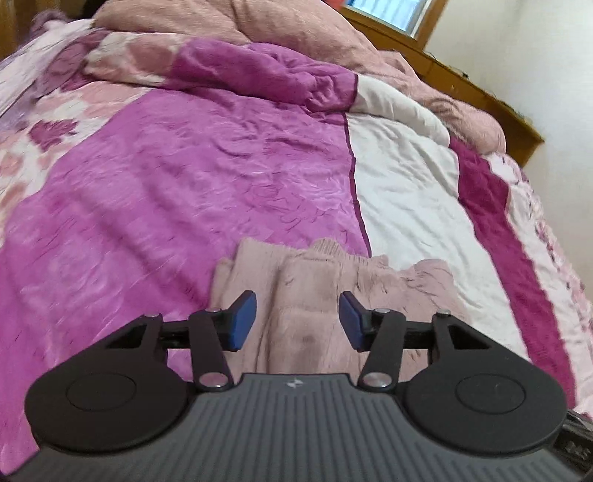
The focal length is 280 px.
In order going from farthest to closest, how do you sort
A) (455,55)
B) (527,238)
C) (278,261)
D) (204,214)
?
(455,55), (527,238), (204,214), (278,261)

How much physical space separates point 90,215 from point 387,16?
9.803 feet

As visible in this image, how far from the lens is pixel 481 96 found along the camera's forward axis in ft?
5.619

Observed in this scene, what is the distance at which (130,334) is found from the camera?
7.9cm

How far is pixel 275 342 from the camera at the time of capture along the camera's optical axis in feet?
0.597

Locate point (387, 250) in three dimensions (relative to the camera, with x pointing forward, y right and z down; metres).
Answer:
(0.339, 0.115, 0.022)

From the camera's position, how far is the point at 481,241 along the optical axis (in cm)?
45.5

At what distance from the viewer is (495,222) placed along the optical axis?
0.523m

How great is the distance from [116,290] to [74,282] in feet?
0.138

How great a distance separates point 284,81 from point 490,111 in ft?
7.149

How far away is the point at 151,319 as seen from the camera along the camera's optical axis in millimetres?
87

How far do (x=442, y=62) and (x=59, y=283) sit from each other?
3095 mm

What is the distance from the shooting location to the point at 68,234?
19.9 cm

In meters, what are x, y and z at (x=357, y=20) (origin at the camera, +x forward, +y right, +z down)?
(1.686, 0.478, -1.678)

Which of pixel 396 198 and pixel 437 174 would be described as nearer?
pixel 396 198

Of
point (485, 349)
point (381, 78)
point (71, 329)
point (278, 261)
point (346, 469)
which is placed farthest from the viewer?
point (381, 78)

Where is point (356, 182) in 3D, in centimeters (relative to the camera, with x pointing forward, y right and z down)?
(42.7, 9.5, -7.9)

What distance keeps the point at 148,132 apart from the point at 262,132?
18.5cm

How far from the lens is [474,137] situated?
0.642 metres

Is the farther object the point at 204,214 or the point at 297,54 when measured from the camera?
the point at 297,54

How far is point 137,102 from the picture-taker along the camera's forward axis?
15.58 inches

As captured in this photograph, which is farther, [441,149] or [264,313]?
[441,149]

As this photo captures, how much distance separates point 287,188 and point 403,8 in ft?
9.379
